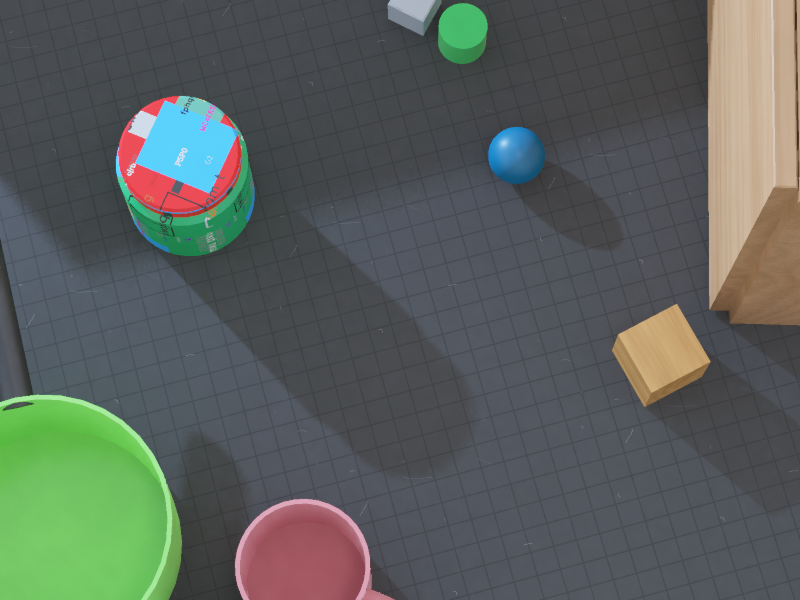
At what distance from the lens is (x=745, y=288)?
1503mm

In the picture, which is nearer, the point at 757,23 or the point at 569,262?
the point at 757,23

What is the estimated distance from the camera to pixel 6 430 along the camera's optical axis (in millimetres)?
1515

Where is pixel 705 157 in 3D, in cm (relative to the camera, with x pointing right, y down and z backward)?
(21.7, -10.1, -160.5)

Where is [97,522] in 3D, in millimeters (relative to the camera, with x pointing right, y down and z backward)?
(-205, 151, -1533)

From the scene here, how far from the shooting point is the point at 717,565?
5.021 feet

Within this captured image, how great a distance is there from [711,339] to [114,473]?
0.42 metres

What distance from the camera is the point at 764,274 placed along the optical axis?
1452mm

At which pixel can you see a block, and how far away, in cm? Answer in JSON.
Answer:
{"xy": [660, 355], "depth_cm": 152.1}

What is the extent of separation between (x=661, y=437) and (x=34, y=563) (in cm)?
43.5

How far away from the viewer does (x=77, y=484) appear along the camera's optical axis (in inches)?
60.63

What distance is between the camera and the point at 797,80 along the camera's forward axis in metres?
1.32

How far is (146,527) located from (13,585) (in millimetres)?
97

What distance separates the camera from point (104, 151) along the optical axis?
1.61 m

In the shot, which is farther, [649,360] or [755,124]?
[649,360]

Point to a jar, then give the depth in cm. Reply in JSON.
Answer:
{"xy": [185, 176], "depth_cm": 149.7}

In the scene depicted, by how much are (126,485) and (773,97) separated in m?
0.52

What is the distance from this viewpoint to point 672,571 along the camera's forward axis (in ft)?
5.02
